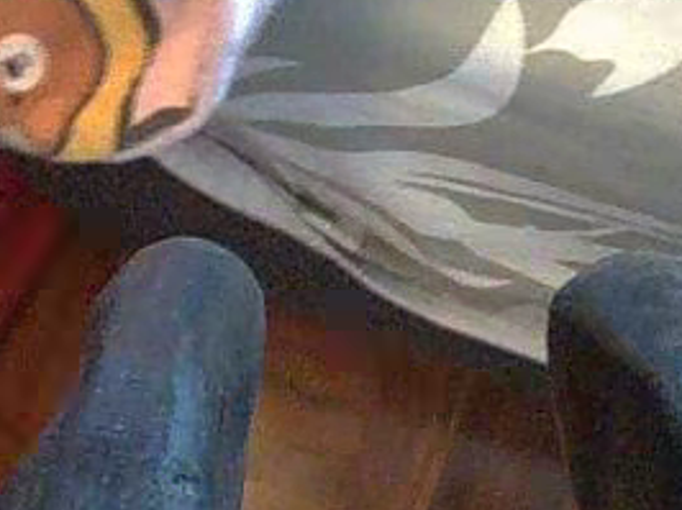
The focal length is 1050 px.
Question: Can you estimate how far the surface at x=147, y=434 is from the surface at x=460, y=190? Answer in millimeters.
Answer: ~249 millimeters

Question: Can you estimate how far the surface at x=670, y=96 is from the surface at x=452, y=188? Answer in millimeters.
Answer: ~81 millimeters

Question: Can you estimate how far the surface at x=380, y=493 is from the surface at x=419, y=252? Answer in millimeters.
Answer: ~281 millimeters

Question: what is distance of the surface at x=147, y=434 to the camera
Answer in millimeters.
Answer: ~67 millimeters

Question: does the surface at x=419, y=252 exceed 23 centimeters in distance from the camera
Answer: yes

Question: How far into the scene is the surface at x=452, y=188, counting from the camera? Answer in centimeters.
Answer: ~30.8 centimeters

